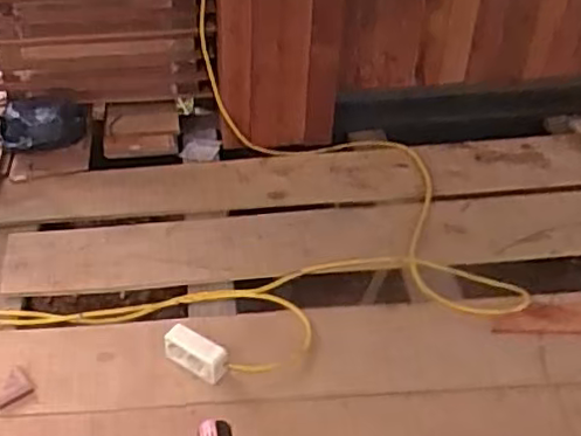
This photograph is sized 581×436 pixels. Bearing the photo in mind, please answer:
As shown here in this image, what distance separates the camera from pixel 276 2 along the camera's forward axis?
1.711 m

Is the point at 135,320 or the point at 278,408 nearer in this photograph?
the point at 278,408

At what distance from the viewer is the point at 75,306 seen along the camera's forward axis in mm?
1347

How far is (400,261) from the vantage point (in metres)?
1.476

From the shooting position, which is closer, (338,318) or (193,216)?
(338,318)

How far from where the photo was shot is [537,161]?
176.1 cm

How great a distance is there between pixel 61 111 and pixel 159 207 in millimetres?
369

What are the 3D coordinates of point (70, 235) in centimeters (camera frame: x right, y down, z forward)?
(-46.2, 3.8, 149.0)

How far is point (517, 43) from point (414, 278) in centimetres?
79.3

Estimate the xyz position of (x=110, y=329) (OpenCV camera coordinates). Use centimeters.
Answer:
(-32.4, 20.1, 129.0)

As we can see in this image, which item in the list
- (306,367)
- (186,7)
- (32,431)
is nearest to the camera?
(32,431)

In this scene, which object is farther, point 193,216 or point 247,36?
point 247,36

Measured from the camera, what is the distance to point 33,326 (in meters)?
1.295

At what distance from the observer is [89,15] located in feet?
5.501

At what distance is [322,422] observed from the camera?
1.159m

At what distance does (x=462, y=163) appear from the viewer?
174.8 cm

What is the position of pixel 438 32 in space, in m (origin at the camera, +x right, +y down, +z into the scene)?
(0.339, -0.439, 1.805)

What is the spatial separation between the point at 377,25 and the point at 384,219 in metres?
0.561

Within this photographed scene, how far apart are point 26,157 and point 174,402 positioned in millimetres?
818

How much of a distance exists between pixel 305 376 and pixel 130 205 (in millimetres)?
612

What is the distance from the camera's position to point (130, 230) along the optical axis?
4.924 feet

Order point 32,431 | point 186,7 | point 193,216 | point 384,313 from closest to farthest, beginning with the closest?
point 32,431
point 384,313
point 193,216
point 186,7

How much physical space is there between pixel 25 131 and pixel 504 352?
1133 mm
